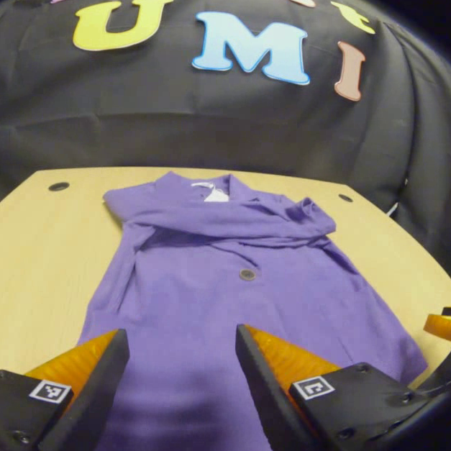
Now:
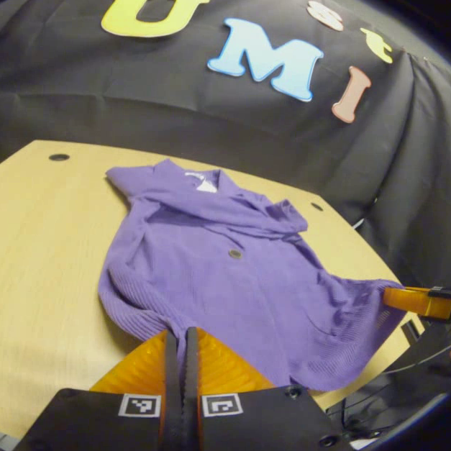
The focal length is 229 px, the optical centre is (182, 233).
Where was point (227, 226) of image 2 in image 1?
[239, 241]
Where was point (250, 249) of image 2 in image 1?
[267, 265]
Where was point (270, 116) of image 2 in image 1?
[271, 106]
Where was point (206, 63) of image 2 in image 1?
[190, 63]
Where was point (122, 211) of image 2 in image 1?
[117, 240]
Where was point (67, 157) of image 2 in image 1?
[67, 185]
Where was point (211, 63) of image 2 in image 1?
[196, 62]
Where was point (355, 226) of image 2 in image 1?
[390, 212]
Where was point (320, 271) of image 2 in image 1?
[355, 277]
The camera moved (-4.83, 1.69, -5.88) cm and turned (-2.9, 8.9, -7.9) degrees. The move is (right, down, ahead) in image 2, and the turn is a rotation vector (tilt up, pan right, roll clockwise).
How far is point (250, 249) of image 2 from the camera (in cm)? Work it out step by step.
Same point in image 1: (267, 265)
Lens distortion: too large to triangulate
Estimated depth ≈ 40.5 cm
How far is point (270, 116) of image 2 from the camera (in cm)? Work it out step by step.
Same point in image 1: (271, 106)
Lens distortion: too large to triangulate
Estimated depth ≈ 65.1 cm
